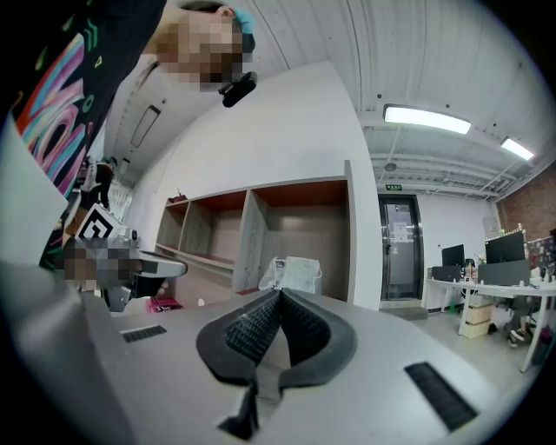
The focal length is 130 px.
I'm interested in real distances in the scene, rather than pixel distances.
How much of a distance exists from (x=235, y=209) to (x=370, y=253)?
500 millimetres

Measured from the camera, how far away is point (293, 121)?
61.0 cm

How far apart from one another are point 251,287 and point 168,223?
649 millimetres

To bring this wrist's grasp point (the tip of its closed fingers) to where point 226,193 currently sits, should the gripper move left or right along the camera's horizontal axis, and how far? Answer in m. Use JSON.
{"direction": "left", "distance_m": 0.163}

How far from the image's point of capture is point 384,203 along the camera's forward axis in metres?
2.559

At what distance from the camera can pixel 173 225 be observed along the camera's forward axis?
2.129ft

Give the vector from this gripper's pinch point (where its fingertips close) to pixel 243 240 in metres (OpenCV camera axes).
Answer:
(-0.085, -0.007, 0.224)

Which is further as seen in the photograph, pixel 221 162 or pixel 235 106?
pixel 235 106

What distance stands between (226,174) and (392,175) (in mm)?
3010

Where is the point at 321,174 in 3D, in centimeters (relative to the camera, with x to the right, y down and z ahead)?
(15.7, -17.9, 45.7)

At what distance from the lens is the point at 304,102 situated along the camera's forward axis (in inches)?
24.96

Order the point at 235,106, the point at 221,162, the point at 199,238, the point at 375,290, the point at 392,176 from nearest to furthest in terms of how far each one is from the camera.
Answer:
the point at 375,290
the point at 199,238
the point at 221,162
the point at 235,106
the point at 392,176

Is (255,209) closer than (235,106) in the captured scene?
Yes

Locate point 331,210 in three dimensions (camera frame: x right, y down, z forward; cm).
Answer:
(16.2, -3.7, 39.2)

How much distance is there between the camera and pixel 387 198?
2.562 m

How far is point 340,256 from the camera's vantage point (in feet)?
1.152

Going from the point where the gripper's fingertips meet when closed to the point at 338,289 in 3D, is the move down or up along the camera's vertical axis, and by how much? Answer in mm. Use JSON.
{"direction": "down", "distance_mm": 135}

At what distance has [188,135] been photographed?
1321 mm

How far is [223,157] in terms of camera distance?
743 mm

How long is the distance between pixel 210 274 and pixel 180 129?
2.533 meters

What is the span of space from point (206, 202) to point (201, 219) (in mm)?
97

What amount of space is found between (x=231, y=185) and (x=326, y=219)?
48.1cm

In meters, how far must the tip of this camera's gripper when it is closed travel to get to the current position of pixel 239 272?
0.234

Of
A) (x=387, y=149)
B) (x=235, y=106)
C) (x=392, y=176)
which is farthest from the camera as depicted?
(x=392, y=176)

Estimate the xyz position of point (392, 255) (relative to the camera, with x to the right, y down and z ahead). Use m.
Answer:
(2.470, 0.730, 2.314)

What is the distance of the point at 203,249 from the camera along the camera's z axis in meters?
0.540

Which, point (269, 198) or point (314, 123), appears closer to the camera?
point (269, 198)
